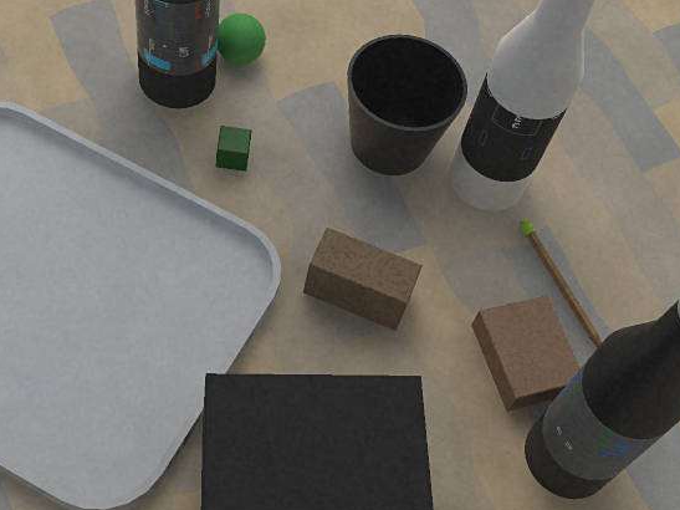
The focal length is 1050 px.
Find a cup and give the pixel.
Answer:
(402, 97)

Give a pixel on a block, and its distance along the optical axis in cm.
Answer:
[233, 148], 76.6 cm

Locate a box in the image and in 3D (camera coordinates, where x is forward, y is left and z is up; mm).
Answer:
[361,279], at (704, -14, -16)

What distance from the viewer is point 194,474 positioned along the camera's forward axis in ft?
2.184

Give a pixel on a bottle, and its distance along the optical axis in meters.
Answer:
[527,90], 0.678 meters

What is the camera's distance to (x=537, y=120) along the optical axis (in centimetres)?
70.0

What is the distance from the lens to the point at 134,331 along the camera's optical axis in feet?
2.315

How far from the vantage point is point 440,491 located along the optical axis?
68.2 centimetres

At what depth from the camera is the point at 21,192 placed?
747 millimetres

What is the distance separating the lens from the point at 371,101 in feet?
2.666

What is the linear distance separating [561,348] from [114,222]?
0.326m

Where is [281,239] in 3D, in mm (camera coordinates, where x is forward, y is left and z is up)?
(761, 43, 11)

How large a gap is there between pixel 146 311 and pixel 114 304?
0.022 m

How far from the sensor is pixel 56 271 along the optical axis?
2.362ft

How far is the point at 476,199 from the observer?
2.590 feet

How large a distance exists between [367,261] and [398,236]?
0.071 meters

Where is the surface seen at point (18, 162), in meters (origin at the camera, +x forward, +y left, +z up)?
(0.759, 0.235, 0.068)
